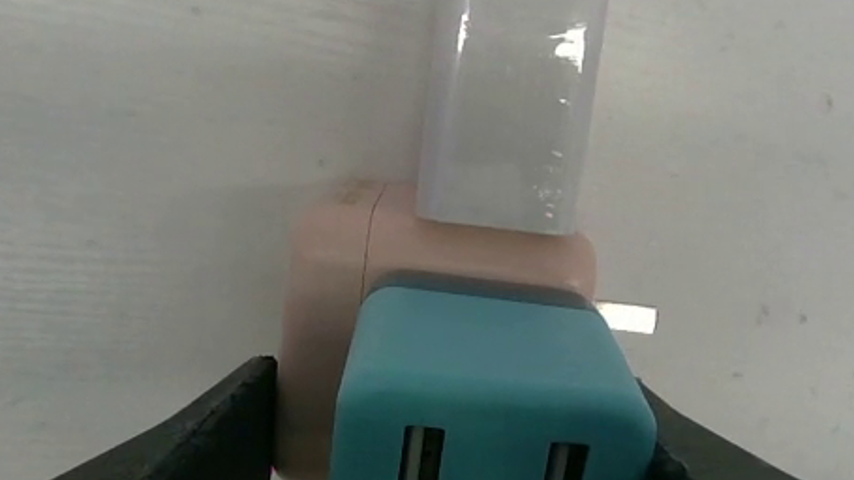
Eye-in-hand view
Compared with the jaws, is the teal USB plug on the left or the right?
a. right
b. left

a. right

